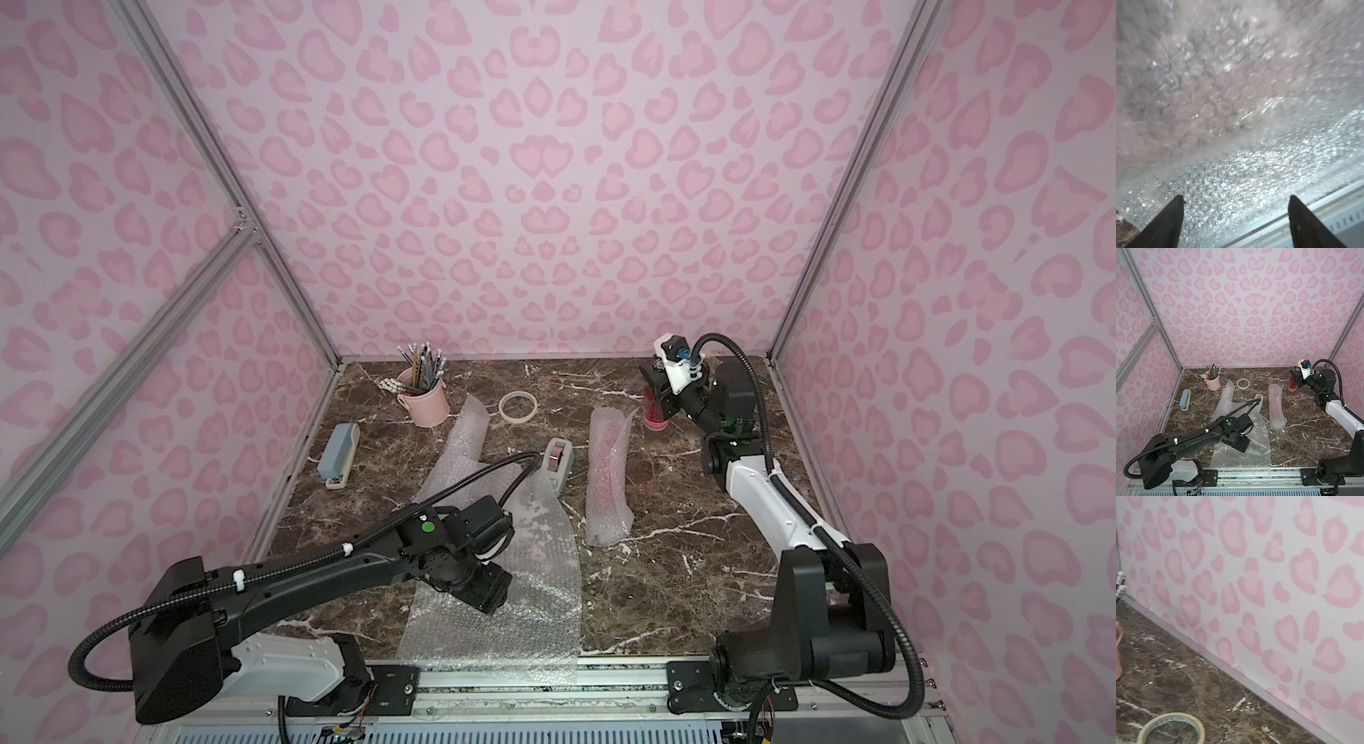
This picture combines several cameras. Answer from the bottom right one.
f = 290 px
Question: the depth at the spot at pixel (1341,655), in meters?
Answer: 0.450

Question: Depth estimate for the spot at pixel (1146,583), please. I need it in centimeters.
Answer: 80.7

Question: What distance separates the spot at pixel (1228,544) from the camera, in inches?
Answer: 22.5

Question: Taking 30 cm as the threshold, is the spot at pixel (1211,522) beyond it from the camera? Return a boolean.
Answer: true

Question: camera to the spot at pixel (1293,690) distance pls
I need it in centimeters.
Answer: 54.3

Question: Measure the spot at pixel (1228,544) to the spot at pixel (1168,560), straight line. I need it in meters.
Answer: 0.197

